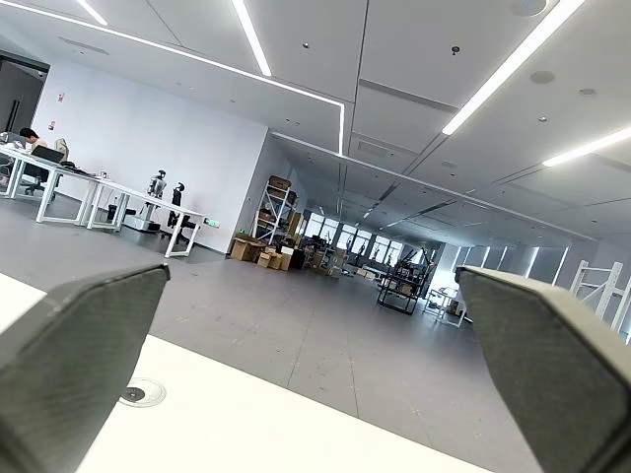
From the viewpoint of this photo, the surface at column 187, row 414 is 356 mm away.
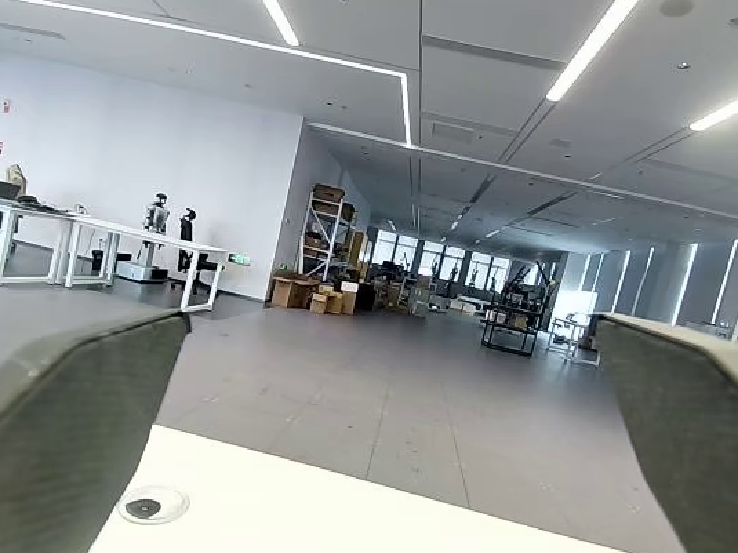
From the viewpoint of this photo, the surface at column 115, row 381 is 70 mm away.
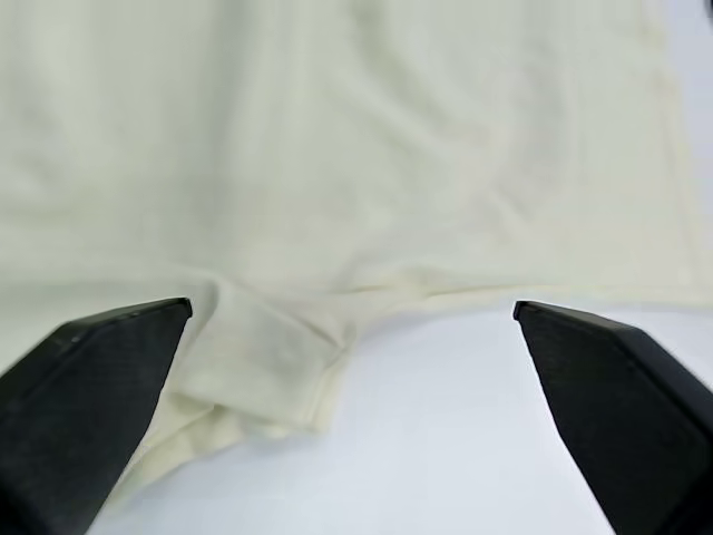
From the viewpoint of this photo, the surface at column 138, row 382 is 78 mm away.
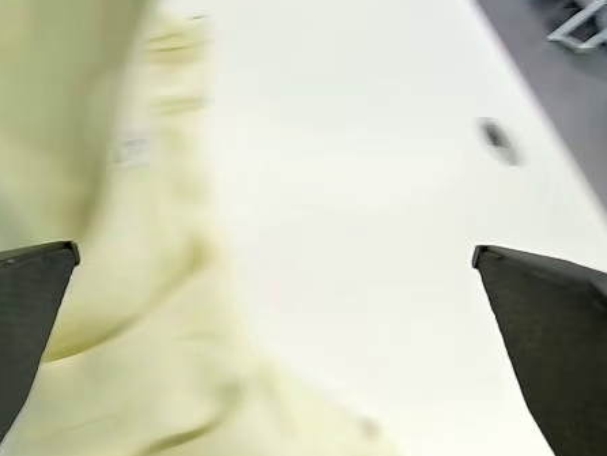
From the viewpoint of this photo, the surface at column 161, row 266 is 186 mm away.
